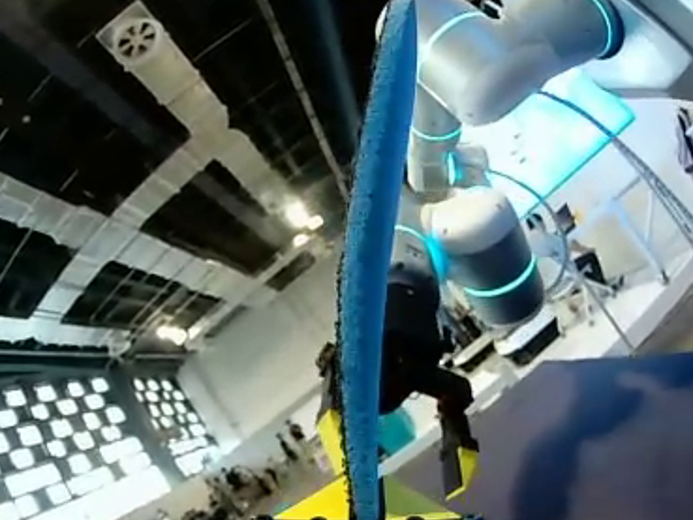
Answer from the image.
The spot at pixel 235,147: how much farther than the spot at pixel 626,308? Answer in a sentence. From the camera, the spot at pixel 235,147 is more distant than the spot at pixel 626,308 by 3.76 m.
What is the depth value of the spot at pixel 94,442? Answer in a sentence. The camera is separated from the spot at pixel 94,442 by 6.43 m.
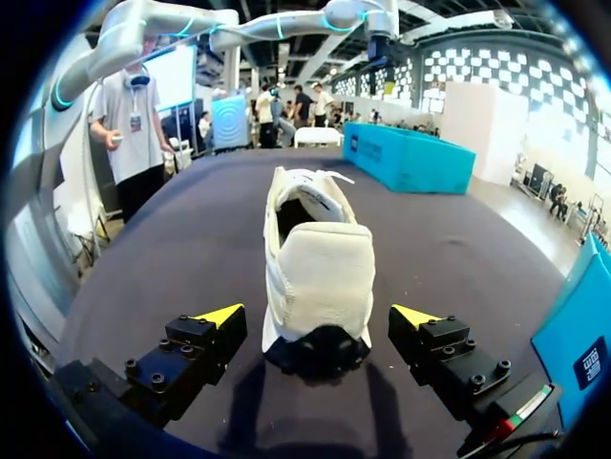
The spot at pixel 153,279: how much farther than the spot at pixel 344,207? Answer in a sentence. From the camera, the spot at pixel 153,279 is more distant than the spot at pixel 344,207 by 0.03 m.
What is the depth value of the spot at pixel 239,92? Answer in a sentence. The camera is separated from the spot at pixel 239,92 by 2.46 m.
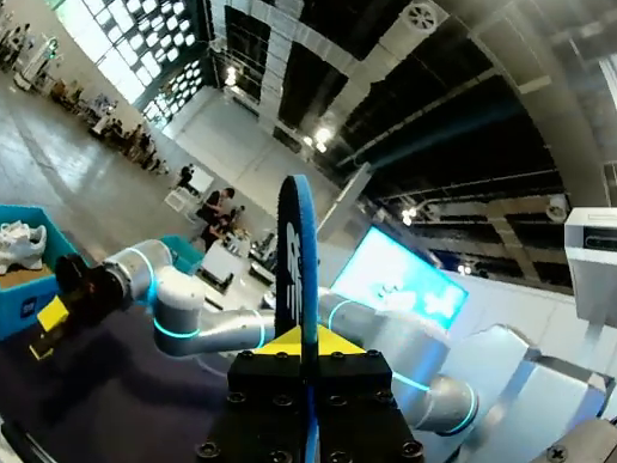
The spot at pixel 512,267: how much farther than the spot at pixel 208,327? Answer in a sentence. From the camera, the spot at pixel 512,267 is more distant than the spot at pixel 208,327 by 5.45 m.
What is the depth value of the spot at pixel 230,19? Answer in a sentence. The camera is separated from the spot at pixel 230,19 by 5.23 m.
